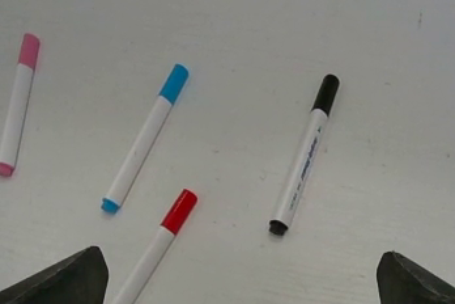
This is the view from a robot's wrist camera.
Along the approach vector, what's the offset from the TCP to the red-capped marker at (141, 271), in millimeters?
98 millimeters
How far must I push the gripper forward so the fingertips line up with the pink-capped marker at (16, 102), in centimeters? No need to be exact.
23 centimeters
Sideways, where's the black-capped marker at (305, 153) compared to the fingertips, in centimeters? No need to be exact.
3 centimeters to the right
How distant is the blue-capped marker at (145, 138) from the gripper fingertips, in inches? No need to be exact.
10 inches
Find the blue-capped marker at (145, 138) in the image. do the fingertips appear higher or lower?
lower
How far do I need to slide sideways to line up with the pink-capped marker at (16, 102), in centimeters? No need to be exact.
19 centimeters to the left
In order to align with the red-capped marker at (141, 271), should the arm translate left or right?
left
